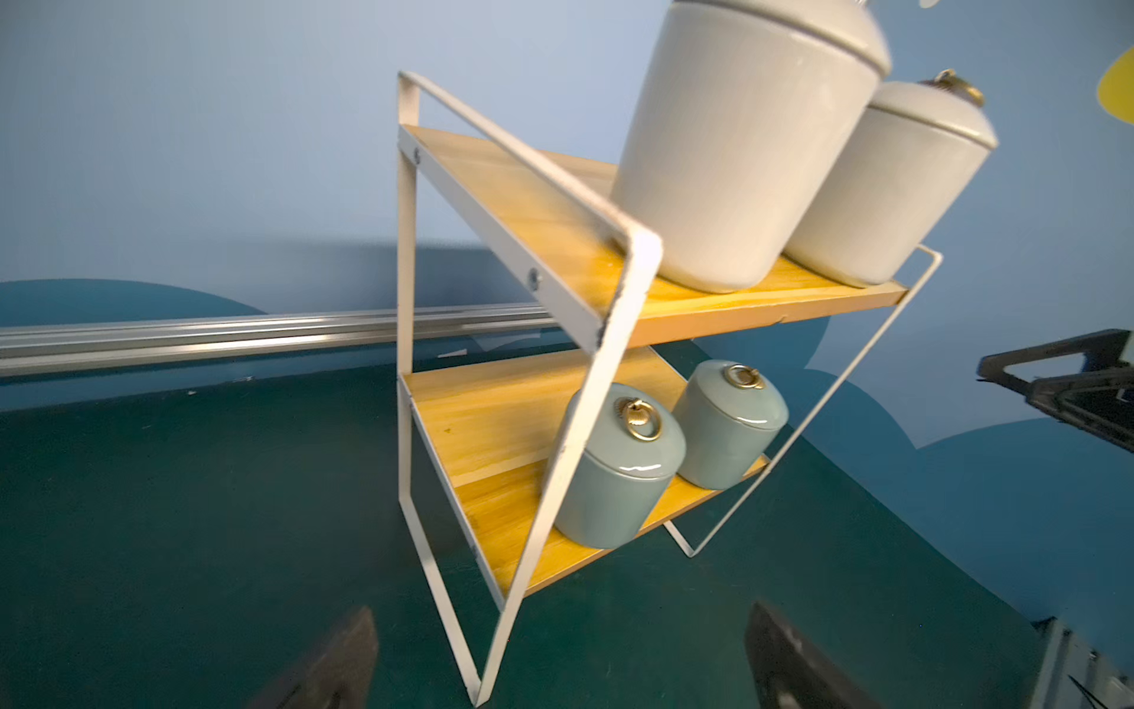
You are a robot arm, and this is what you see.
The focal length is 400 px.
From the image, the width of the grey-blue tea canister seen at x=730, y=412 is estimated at 95 mm.
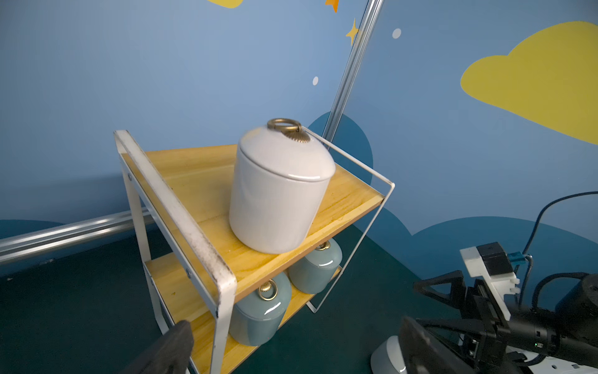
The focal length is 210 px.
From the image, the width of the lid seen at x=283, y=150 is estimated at 55 mm.
